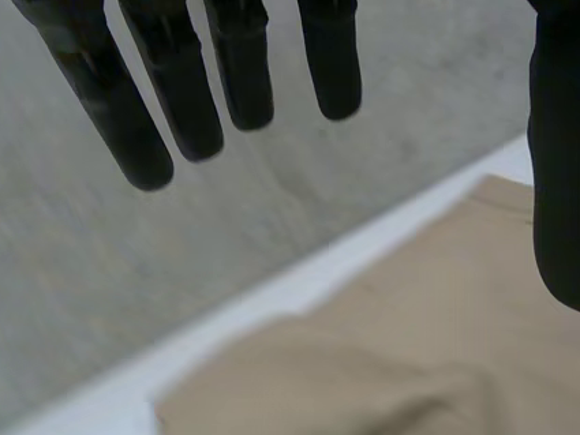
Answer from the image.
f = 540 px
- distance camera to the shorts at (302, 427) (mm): 380
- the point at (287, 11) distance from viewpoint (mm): 739
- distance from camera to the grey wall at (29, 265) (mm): 677
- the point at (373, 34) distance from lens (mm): 776
